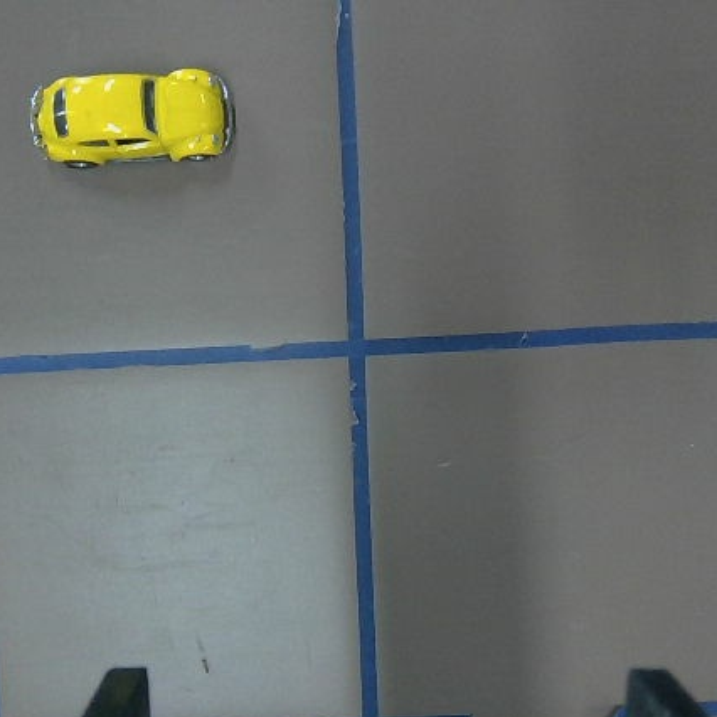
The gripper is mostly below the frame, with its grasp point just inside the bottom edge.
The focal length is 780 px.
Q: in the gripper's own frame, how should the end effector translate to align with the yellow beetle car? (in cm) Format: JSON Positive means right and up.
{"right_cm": -14.0, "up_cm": 18.1}
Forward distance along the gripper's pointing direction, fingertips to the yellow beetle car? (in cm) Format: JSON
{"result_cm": 28.4}
